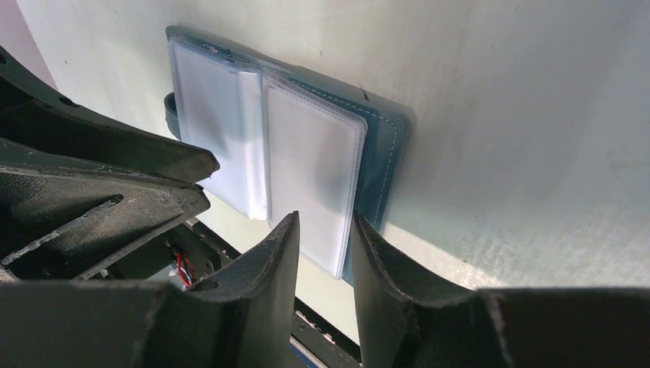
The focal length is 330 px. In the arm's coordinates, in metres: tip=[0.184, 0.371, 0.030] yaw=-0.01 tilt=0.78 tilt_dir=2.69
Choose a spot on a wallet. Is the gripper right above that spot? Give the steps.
Wallet: at (375, 126)
Going straight down, the gripper lands at: (337, 212)
Offset right in the image ~ 0.015 m
Offset up in the image ~ 0.045 m
Image right, in the arm's axes = (cos(yaw), sin(yaw)) = (cos(-0.01), sin(-0.01)) = (1.000, -0.010)
Image up, in the arm's axes = (-sin(yaw), cos(yaw)) = (0.010, 1.000)
Move = offset right * image right + offset up * image up = 0.015 * (1.000, -0.010) + 0.045 * (0.010, 1.000) = (0.015, 0.045) m
Target = tip + move = (0.184, 0.371) + (0.015, 0.045) = (0.199, 0.416) m
Length of the move = sqrt(0.015**2 + 0.045**2) = 0.047 m
Lined up (within 0.02 m)? 0.047 >= 0.02, so no
